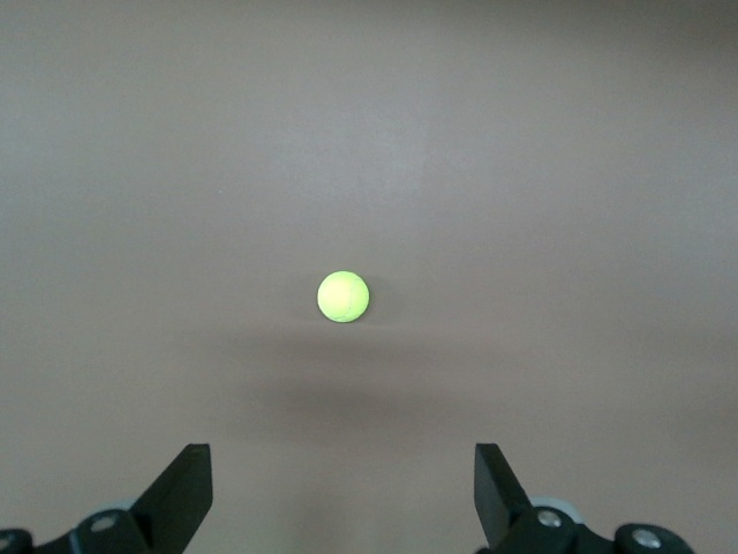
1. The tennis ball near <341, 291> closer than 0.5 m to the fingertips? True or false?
true
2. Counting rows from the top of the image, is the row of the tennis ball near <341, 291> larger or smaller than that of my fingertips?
smaller
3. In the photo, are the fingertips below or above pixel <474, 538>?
above
